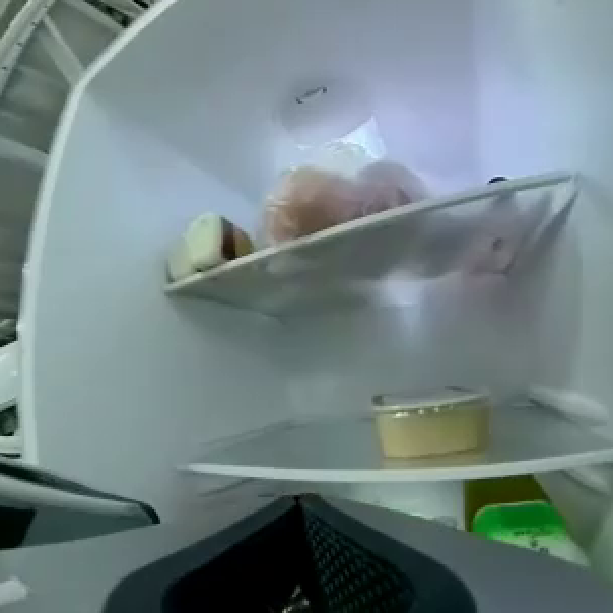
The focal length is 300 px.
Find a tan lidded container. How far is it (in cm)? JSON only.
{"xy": [429, 425], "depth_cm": 24.9}
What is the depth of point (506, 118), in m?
0.243
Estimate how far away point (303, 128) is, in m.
0.352
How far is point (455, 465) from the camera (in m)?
0.203
